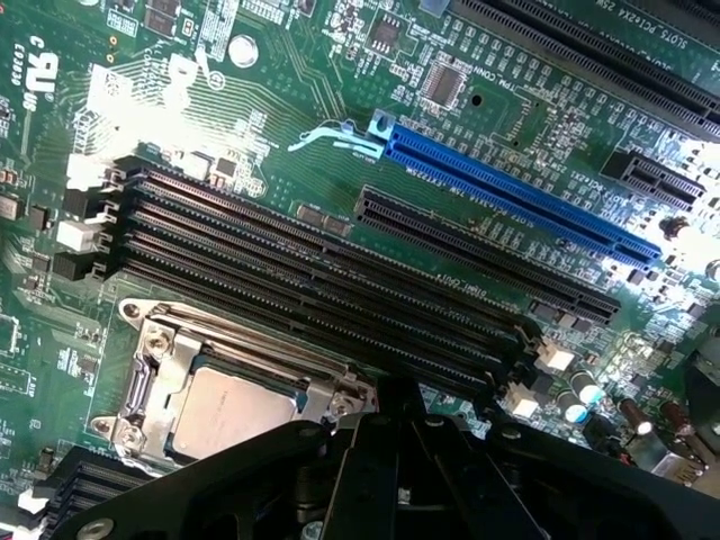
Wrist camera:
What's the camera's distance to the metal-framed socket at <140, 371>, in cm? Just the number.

15.6

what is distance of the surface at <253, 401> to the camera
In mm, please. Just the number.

157

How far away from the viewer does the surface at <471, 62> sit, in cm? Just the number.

12.1

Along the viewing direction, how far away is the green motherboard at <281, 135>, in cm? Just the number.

12.9

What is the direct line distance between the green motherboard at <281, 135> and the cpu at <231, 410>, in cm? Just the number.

9.7

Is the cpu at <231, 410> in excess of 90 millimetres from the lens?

Yes

